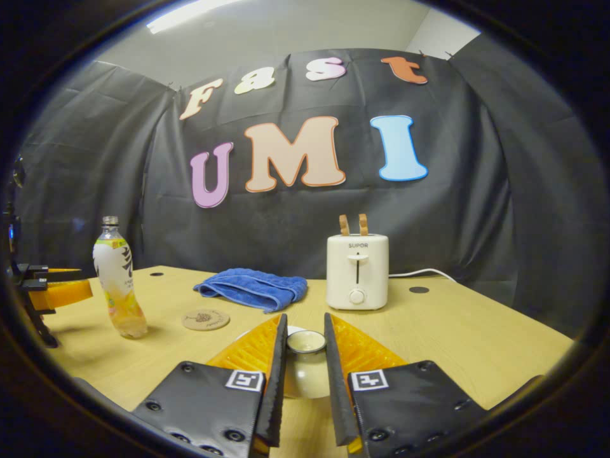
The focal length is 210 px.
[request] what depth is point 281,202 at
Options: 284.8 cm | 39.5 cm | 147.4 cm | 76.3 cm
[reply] 76.3 cm
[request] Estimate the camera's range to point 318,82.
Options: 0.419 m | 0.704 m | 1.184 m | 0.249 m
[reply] 0.704 m
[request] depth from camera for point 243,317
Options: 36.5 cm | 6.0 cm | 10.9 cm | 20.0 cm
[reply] 36.5 cm
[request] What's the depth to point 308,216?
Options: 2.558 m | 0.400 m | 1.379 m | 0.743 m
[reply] 0.743 m
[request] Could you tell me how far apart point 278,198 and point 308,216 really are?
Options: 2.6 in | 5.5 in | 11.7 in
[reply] 5.5 in
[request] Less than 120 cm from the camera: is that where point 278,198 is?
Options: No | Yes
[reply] Yes
